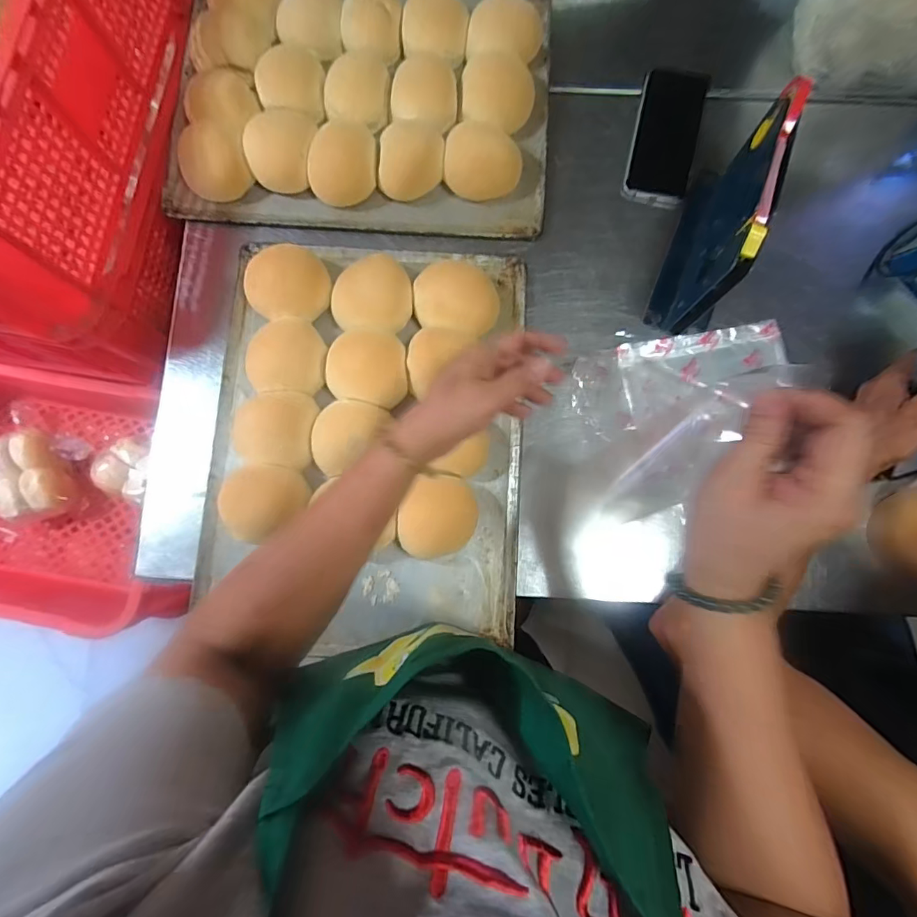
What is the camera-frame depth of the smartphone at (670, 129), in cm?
57.5
